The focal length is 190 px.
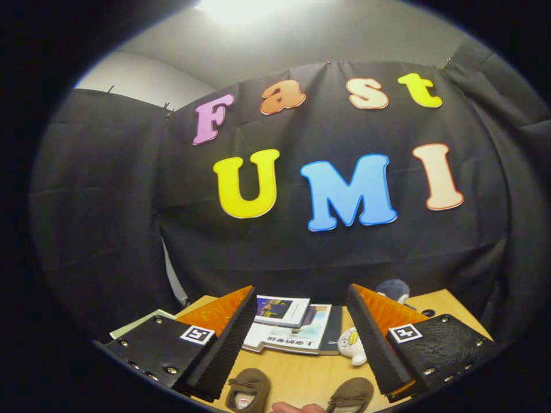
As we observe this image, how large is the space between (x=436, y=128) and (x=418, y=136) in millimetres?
119

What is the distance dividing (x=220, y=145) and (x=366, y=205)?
0.768m

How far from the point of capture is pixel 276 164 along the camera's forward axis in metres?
0.781

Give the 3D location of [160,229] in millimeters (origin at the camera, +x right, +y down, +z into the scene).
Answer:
(-746, 153, 1041)

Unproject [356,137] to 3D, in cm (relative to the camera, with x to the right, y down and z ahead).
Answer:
(31.0, -32.0, 65.7)

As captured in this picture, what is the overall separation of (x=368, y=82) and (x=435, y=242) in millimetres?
890

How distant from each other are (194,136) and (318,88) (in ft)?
2.459

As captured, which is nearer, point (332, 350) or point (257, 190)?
point (332, 350)

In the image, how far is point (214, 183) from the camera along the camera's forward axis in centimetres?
89.6

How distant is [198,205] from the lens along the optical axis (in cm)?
93.0

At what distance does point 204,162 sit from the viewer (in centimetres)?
94.0

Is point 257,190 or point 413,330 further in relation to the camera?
point 257,190

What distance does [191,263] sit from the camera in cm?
94.4

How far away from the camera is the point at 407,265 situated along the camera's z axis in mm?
550

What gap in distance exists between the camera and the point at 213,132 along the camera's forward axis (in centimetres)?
93.8

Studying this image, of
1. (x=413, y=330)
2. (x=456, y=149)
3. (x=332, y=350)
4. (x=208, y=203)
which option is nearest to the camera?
(x=413, y=330)

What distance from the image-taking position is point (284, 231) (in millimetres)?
756
